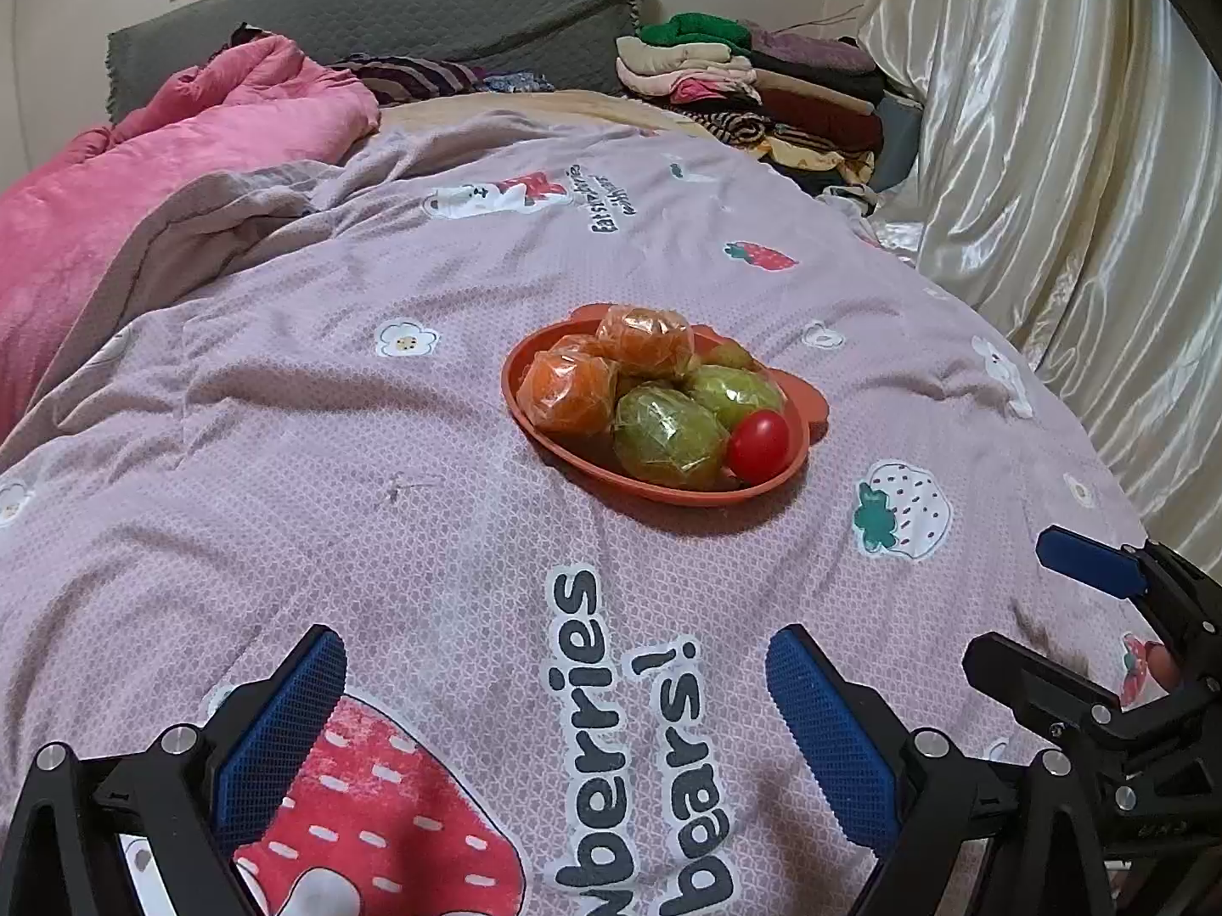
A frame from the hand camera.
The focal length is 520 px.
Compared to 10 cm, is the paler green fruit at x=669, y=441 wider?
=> no
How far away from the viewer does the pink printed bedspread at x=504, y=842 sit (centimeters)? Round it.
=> 13 cm
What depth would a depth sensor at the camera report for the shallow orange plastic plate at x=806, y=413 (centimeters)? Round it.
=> 24 cm
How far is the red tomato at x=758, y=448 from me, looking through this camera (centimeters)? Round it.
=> 21 cm
